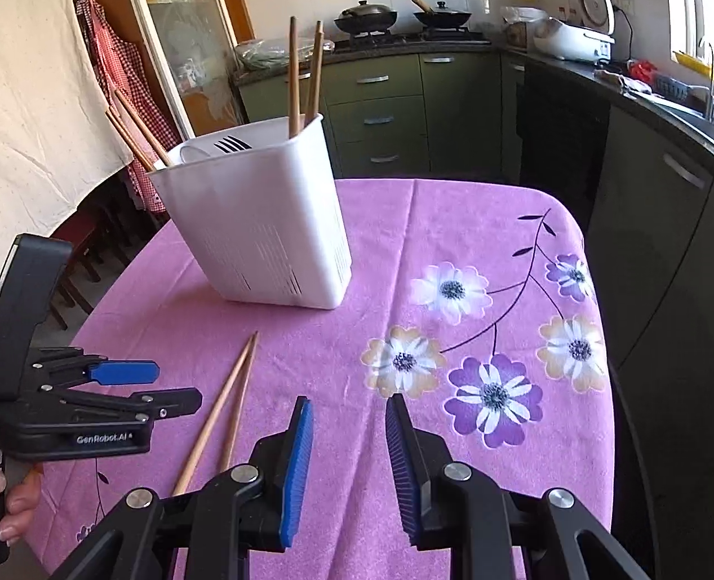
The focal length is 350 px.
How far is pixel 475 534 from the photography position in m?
0.051

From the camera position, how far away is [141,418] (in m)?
0.143

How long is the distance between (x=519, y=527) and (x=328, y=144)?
6.051ft

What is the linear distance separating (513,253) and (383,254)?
0.435 ft

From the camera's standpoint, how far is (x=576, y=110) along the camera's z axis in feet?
2.670

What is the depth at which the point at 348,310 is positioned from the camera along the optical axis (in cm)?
30.5

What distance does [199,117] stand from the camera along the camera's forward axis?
116.8 cm

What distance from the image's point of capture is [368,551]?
0.536ft

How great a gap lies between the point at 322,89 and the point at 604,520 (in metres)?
1.776

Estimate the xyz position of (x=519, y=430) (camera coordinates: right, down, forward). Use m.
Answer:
(0.111, 0.092, 0.202)

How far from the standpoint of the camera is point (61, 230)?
1250 millimetres

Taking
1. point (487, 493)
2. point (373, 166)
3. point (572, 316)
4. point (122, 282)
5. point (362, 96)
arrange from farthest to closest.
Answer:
point (373, 166) > point (362, 96) > point (122, 282) > point (572, 316) > point (487, 493)

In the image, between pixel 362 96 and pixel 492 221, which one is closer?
pixel 492 221

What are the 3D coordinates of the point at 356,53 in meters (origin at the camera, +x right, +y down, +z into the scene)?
(0.008, -1.106, 1.348)

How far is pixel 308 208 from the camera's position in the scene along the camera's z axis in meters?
0.233

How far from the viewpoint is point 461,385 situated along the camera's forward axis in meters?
0.235

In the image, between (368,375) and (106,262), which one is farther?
(106,262)

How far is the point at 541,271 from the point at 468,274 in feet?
0.247

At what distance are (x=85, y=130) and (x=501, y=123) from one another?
6.122 ft

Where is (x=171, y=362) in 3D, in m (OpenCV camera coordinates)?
(-0.180, 0.067, 0.296)

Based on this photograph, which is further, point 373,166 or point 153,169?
point 373,166

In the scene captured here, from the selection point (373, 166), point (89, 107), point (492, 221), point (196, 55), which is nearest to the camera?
point (492, 221)

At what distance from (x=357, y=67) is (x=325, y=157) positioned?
4.933ft
